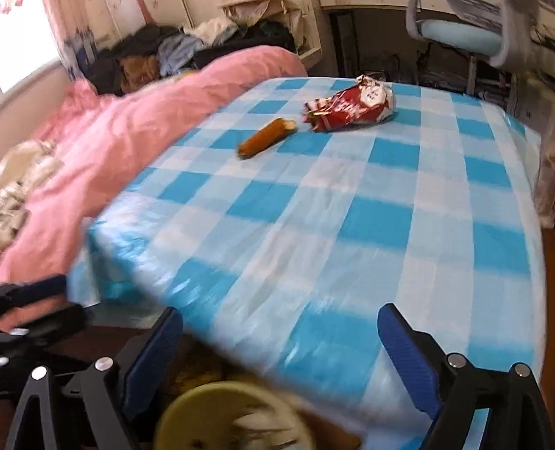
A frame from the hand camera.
Estimate how far from the lens the point at (414, 316) is. (Unit: mm)
140 millimeters.

Checking: how far is the point at (433, 376) from my camera right now in mm?
61 millimeters.

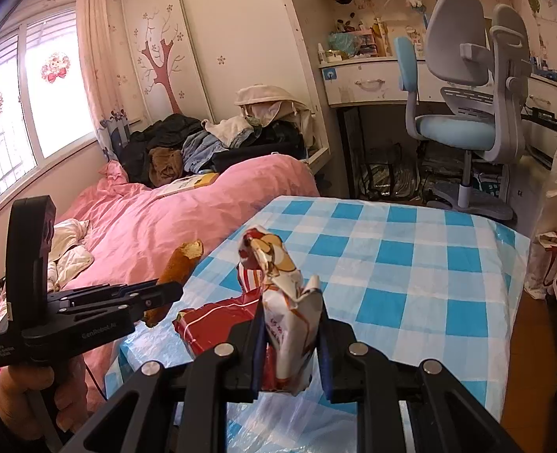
Estimate how far from the lens the point at (326, 230) is. (Unit: mm)
430 millimeters.

Checking: how far is the point at (114, 155) from my camera right now in mm?
1188 millimeters.

